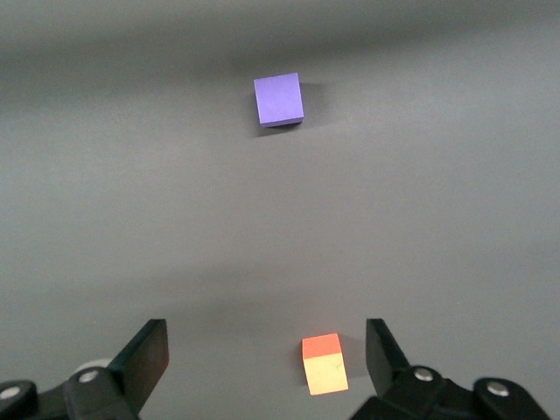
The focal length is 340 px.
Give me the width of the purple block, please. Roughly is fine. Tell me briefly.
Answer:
Looks like 6 centimeters.
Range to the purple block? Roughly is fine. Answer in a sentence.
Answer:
I'd say 46 centimeters.
